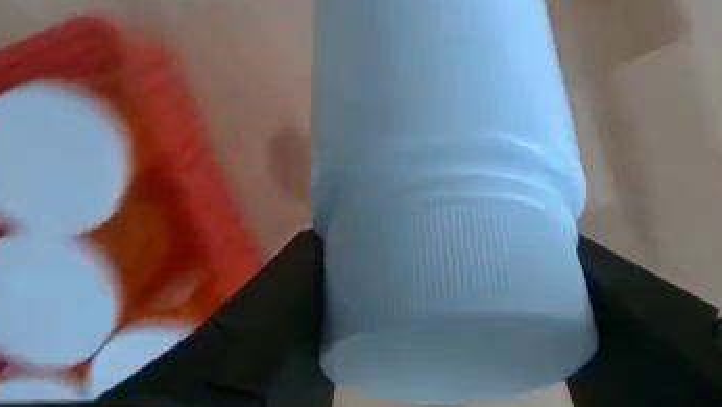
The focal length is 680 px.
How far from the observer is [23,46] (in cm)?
20.3

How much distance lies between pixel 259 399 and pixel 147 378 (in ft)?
0.038

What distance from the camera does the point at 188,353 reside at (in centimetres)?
6.9

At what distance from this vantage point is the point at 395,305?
79 mm

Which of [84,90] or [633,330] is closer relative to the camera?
[633,330]

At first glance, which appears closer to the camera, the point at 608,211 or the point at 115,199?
the point at 115,199

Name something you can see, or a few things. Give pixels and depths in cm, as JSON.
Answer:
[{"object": "white bottle", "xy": [439, 161], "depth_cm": 8.4}]

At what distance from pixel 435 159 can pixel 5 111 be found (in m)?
0.156

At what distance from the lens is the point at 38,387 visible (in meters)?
0.222

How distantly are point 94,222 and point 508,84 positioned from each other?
5.94 inches

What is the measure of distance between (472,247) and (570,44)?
0.179 meters

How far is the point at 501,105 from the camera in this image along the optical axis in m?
0.089

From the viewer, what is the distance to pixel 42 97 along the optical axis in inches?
7.52

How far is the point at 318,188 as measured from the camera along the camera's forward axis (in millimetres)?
95

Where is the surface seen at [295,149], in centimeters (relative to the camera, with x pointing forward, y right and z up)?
(25.9, -2.5, 2.1)

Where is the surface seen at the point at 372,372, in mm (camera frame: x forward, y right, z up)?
(87, 2, -21)

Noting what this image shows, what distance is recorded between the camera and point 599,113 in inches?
9.54

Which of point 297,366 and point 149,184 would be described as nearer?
point 297,366
